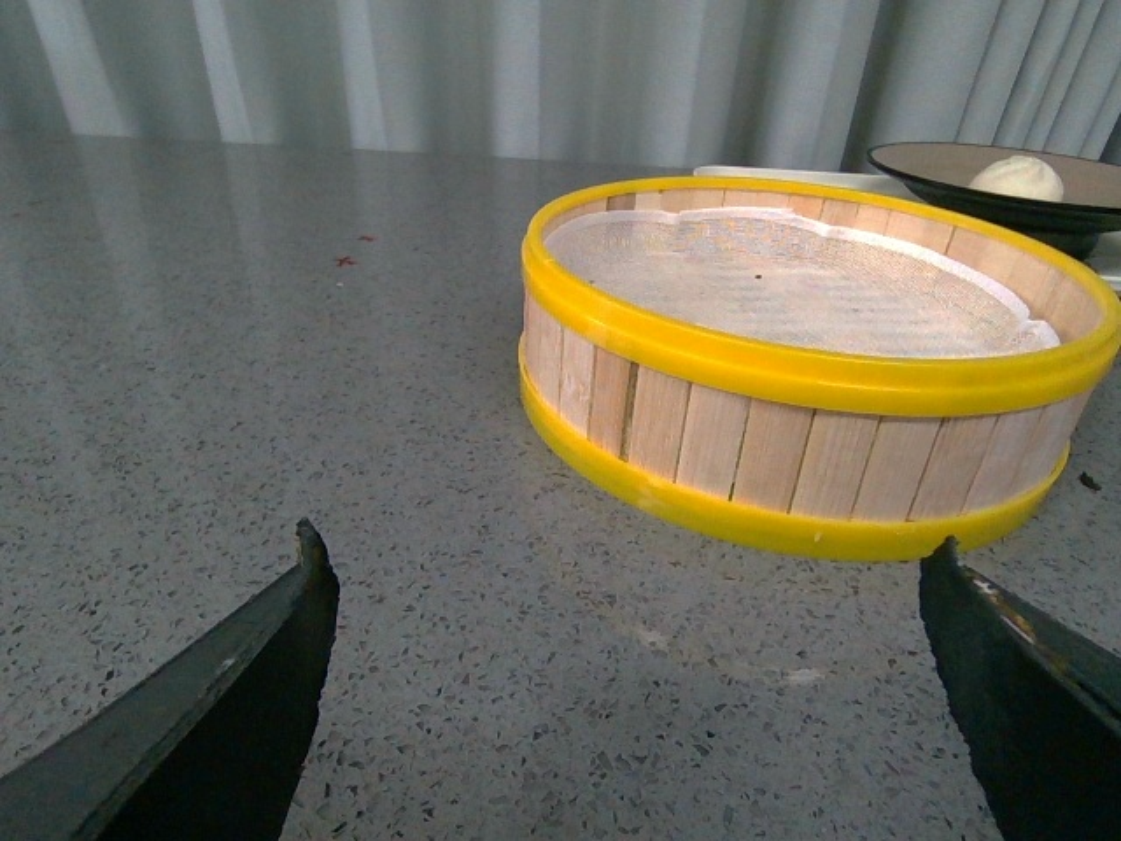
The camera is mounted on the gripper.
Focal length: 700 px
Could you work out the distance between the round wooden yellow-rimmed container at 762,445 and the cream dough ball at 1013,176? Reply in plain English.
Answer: About 33.2 cm.
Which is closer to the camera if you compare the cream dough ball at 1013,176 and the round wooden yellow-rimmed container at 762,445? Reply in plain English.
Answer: The round wooden yellow-rimmed container is nearer.
